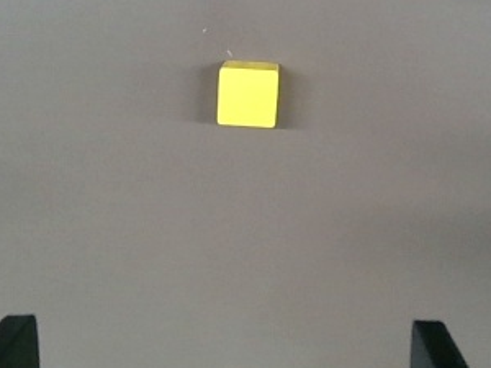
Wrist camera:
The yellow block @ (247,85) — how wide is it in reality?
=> Around 4.9 centimetres across.
